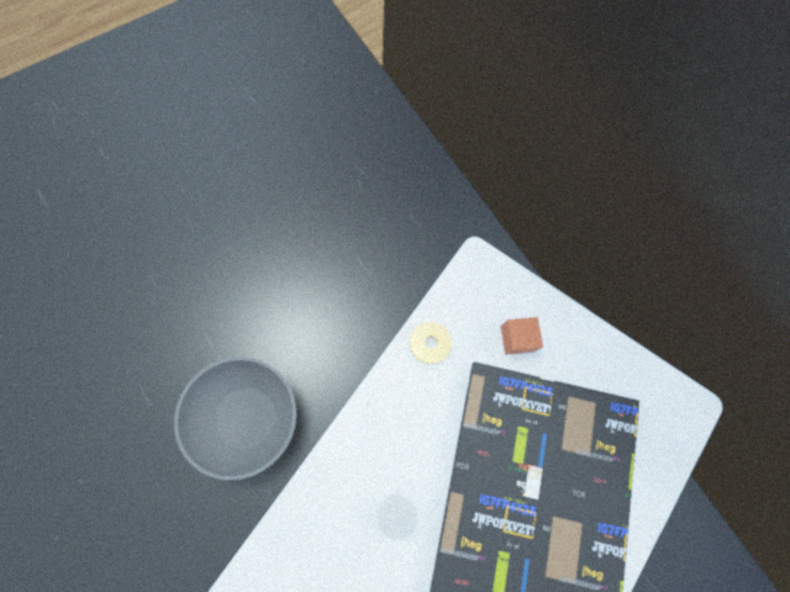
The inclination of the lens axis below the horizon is 74 deg.
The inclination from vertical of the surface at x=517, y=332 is 89 deg.
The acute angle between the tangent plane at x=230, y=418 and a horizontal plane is 0 deg.
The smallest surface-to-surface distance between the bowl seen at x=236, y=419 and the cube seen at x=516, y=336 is 21.1 cm.
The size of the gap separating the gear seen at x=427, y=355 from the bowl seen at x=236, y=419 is 12.2 cm.
